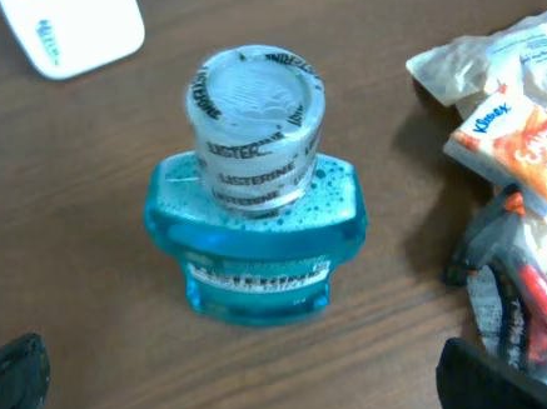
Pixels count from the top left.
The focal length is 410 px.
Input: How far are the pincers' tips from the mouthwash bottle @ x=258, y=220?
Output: 3.9 centimeters
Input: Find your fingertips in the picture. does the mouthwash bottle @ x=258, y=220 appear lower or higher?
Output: higher
